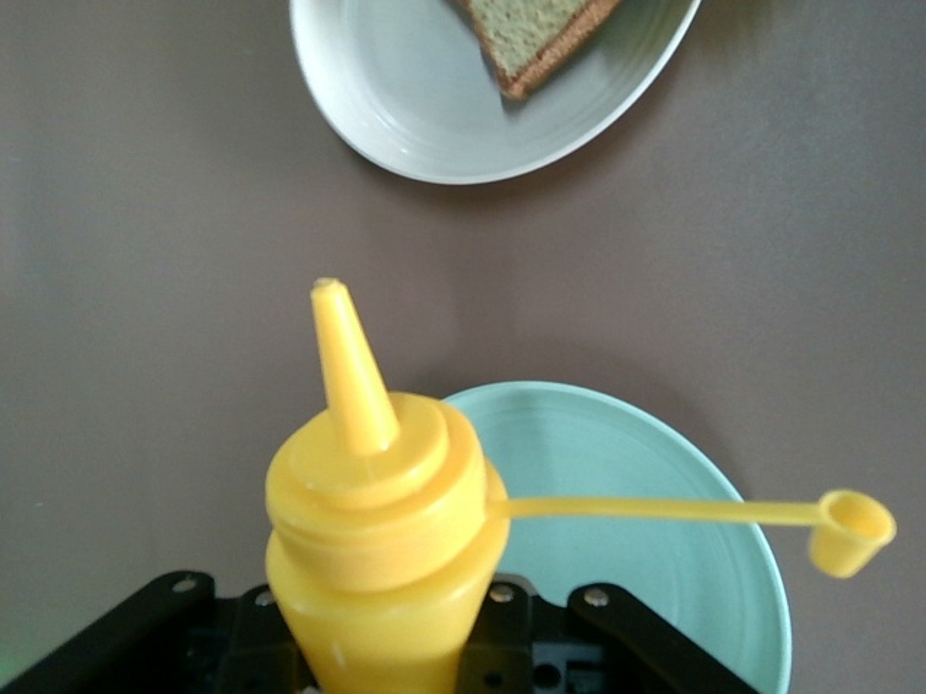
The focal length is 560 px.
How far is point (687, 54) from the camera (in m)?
0.239
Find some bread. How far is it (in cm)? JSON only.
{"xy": [528, 36], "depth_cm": 23.9}
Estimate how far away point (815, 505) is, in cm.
20.8
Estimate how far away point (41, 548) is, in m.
0.415
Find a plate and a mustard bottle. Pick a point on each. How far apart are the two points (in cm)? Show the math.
Plate: at (397, 73), depth ≈ 28.5 cm
Mustard bottle: at (387, 542), depth ≈ 9.3 cm
Gap in the image plane ≈ 17.5 cm
Depth gap = 28.5 - 9.3 = 19.2 cm
Total distance = √(gap in the image plane² + depth gap²) = √(17.5² + 19.2²) = 26.0 cm
